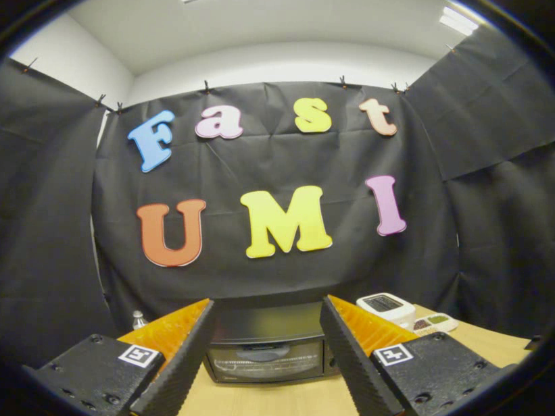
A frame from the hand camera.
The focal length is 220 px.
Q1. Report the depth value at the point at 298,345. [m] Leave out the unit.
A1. 0.362

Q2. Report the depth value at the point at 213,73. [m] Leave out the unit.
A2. 1.232

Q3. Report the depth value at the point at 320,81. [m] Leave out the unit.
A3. 1.173

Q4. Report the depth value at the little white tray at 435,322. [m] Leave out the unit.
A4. 0.502

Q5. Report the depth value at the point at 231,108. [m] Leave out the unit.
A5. 1.052

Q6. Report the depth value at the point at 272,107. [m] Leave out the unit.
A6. 1.064

